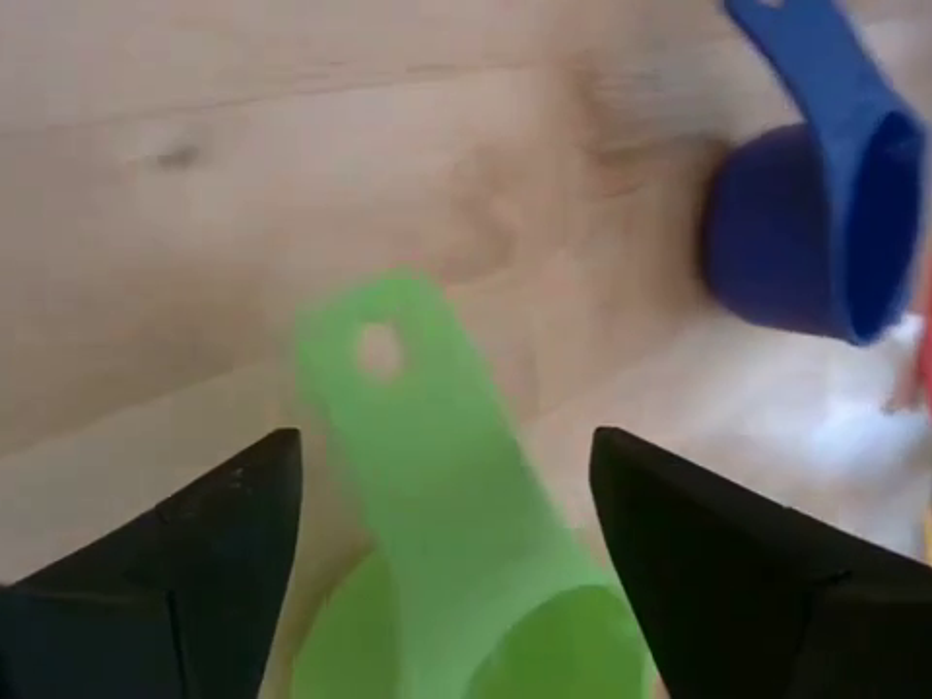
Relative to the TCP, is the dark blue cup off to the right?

Yes.

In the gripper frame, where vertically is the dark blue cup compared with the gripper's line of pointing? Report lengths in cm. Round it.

4 cm up.

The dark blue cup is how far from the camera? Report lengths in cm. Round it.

About 18 cm.

